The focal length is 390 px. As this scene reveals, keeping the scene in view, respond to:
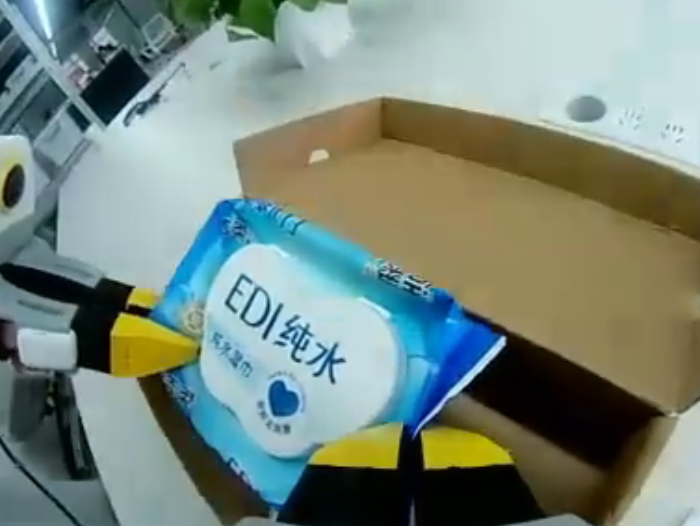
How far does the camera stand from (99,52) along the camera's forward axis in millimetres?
4833

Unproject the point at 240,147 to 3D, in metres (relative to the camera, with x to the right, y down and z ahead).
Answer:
(-0.084, -0.085, 0.277)

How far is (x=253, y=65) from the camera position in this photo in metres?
0.758

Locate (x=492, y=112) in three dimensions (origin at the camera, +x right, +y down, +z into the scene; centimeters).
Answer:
(13.7, -14.9, 34.6)

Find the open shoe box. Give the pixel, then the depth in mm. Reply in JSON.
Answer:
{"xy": [552, 251], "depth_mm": 187}

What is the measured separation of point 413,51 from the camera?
484 mm

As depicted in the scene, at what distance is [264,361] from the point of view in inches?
6.11

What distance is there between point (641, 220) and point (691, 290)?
0.076 m

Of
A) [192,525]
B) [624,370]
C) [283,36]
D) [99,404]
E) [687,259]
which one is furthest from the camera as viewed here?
[283,36]

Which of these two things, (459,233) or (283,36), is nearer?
(459,233)

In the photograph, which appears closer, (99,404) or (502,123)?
(502,123)

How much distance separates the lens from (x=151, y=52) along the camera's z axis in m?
5.225

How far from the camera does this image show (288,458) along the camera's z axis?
0.450 ft

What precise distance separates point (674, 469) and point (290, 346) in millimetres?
215

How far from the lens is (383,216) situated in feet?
0.765

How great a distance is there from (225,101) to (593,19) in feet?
2.151

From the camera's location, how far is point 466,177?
272 mm

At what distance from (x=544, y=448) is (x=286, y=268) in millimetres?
168
